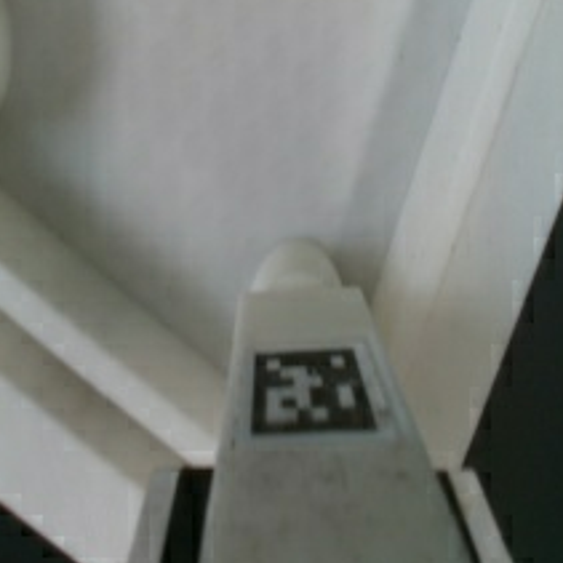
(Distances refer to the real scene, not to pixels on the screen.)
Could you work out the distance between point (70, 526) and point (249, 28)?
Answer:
approximately 95 mm
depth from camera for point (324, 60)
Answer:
approximately 129 mm
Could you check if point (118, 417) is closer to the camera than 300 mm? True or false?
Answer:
true
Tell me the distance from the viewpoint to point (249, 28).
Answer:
approximately 128 mm
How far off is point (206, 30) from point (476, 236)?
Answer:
approximately 83 mm
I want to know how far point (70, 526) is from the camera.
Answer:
approximately 117 mm
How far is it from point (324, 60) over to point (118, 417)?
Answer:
approximately 86 mm
